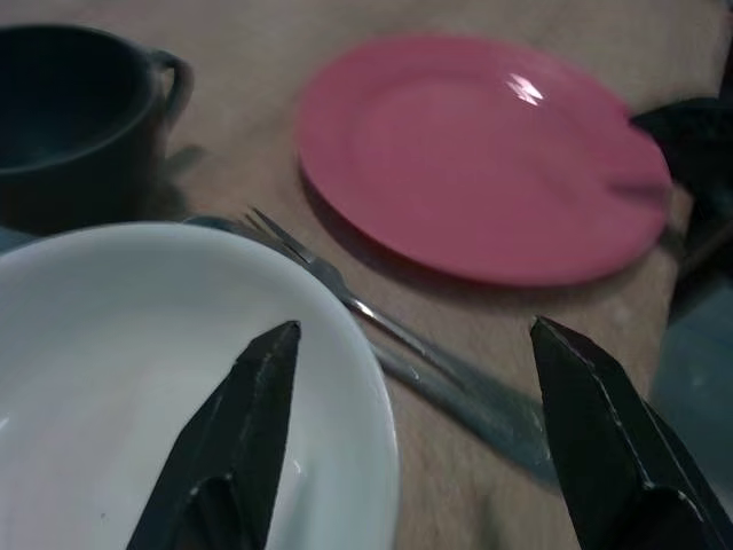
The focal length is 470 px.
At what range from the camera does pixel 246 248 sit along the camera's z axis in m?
0.163

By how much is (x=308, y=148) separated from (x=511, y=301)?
13.2cm

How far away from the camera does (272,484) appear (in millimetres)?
85

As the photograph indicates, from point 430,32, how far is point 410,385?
0.299 m

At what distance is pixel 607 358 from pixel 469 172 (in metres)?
0.199

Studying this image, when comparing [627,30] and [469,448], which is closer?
[469,448]

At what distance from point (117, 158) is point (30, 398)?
90 millimetres

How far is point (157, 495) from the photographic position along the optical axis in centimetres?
6.4

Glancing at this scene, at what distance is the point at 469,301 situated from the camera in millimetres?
220

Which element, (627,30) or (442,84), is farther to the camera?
(627,30)

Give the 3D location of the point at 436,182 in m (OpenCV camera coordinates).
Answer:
(0.035, -0.050, 0.262)

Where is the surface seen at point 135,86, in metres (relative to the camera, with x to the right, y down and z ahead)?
(-0.100, -0.078, 0.199)

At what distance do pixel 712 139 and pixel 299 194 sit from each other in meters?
0.209

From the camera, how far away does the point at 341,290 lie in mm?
212

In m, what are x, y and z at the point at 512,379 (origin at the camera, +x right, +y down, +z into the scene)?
(0.058, 0.044, 0.198)

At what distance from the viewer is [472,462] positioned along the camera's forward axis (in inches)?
6.91

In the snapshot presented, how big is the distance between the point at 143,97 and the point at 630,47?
0.381m

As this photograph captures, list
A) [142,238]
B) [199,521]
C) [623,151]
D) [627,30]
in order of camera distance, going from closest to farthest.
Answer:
[199,521], [142,238], [623,151], [627,30]

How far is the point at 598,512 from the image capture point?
7.4cm

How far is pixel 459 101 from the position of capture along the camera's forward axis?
1.022 feet

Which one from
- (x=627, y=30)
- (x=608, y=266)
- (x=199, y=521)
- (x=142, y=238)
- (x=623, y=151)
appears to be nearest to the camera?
(x=199, y=521)

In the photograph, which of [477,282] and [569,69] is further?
[569,69]

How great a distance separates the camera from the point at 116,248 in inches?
6.35
